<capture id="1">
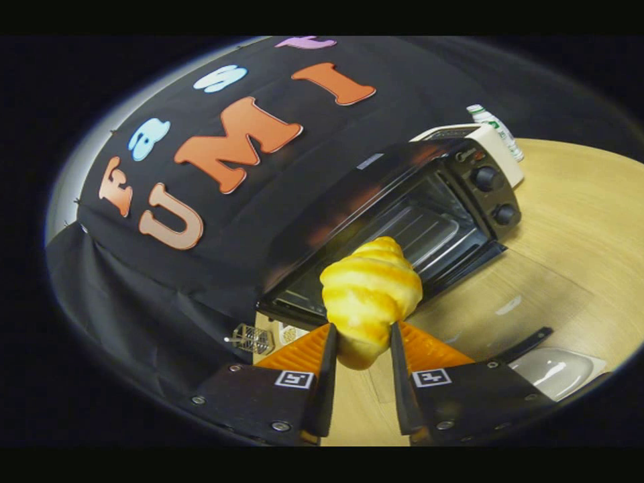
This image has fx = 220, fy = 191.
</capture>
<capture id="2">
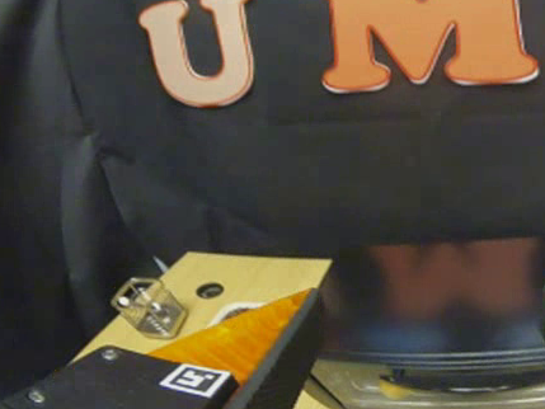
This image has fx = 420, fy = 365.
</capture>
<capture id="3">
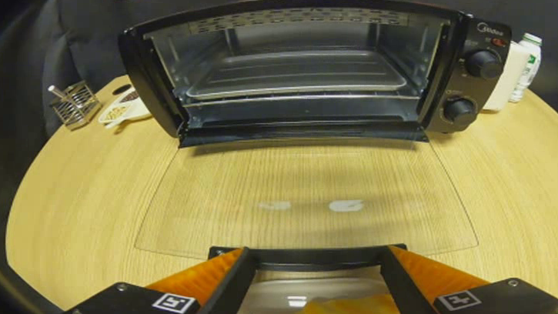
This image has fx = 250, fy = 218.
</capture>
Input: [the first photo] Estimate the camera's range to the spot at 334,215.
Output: From where the picture was taken, the spot at 334,215 is about 25.7 centimetres away.
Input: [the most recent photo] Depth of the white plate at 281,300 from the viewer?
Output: The depth of the white plate at 281,300 is 14.7 centimetres.
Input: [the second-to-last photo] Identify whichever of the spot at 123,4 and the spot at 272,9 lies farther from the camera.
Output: Comparing the spot at 123,4 with the spot at 272,9, the object at greater depth is the spot at 123,4.
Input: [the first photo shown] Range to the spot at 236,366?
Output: The depth of the spot at 236,366 is 7.5 centimetres.
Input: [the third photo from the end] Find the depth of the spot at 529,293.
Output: The spot at 529,293 lies at roughly 15.7 centimetres from the camera.
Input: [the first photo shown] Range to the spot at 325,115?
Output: The camera depth at the spot at 325,115 is 60.3 centimetres.
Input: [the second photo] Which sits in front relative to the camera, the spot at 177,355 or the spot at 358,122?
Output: Looking at the spot at 177,355 and the spot at 358,122, what sits nearer the lens is the spot at 177,355.
